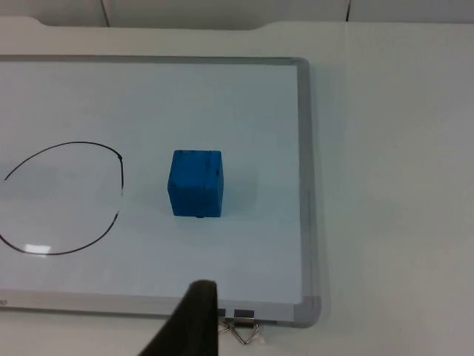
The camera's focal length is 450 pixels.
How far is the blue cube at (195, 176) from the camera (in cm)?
46.4
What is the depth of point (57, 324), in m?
0.408
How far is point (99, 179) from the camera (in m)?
0.510
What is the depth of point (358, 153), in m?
0.524
